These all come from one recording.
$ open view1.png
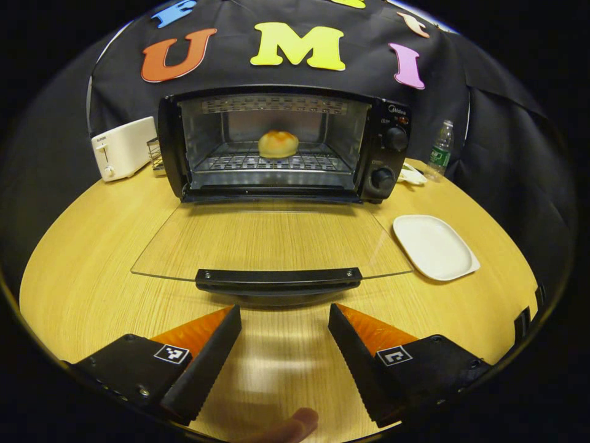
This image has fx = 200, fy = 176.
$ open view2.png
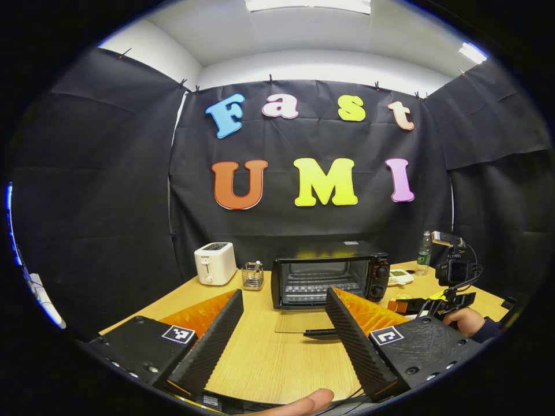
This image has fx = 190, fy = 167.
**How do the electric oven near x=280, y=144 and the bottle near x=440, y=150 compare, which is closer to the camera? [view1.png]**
the electric oven

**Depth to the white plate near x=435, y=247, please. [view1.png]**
around 8.7 in

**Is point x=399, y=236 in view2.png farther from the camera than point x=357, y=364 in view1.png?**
yes

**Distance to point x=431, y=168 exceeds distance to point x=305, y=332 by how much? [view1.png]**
around 10.7 in

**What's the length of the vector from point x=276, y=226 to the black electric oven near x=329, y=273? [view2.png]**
around 16.1 in

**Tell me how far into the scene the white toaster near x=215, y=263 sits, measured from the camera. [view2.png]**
around 23.8 in

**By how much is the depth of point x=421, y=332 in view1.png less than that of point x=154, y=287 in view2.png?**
23.0 in

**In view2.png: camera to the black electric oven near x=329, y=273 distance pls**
around 23.3 in

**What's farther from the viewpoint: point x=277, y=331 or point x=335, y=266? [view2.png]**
point x=335, y=266

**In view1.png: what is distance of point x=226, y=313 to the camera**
around 4.8 in

